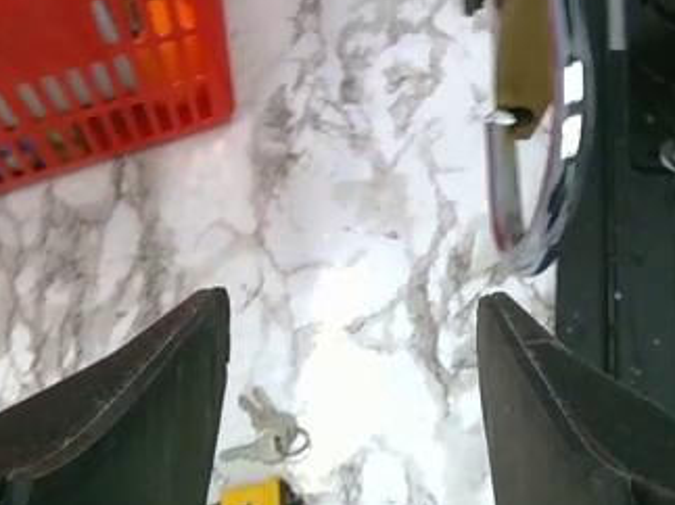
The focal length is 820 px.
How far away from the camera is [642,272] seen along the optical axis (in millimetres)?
519

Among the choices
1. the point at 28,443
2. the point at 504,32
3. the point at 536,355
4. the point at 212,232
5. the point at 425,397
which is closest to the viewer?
the point at 28,443

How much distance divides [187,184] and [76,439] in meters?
0.504

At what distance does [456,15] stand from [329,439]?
1.135 ft

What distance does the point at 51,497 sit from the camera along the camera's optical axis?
0.074 m

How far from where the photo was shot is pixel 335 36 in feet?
2.078

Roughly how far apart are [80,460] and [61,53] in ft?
1.447

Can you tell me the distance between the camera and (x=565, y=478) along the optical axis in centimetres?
7.3

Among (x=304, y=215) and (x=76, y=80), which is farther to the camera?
(x=304, y=215)

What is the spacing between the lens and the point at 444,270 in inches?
20.93

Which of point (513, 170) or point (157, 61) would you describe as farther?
point (157, 61)

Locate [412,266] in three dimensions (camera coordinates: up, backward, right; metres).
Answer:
(-0.008, -0.535, 0.050)

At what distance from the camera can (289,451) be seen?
19.05 inches

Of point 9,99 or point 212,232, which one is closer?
point 9,99

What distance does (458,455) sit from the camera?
0.475 metres

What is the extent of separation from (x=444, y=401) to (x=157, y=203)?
239 mm

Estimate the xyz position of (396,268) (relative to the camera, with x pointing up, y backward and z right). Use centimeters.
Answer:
(-1.0, -53.5, 3.9)

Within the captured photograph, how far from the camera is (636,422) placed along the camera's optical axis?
0.281ft

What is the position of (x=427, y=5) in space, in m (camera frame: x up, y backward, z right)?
(0.198, -0.642, 0.072)

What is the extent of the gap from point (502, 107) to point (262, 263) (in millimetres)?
358

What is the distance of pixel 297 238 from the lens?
0.552 meters

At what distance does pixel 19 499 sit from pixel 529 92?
14.9cm

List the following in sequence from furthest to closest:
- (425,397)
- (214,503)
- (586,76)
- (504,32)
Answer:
(425,397) → (214,503) → (504,32) → (586,76)
